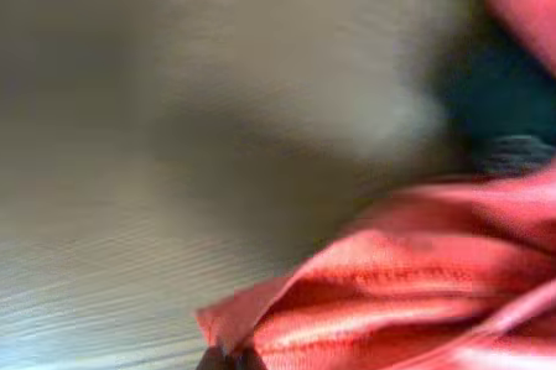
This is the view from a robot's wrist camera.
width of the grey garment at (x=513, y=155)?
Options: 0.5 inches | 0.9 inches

0.5 inches

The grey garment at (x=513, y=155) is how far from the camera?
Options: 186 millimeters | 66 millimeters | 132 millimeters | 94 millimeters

132 millimeters

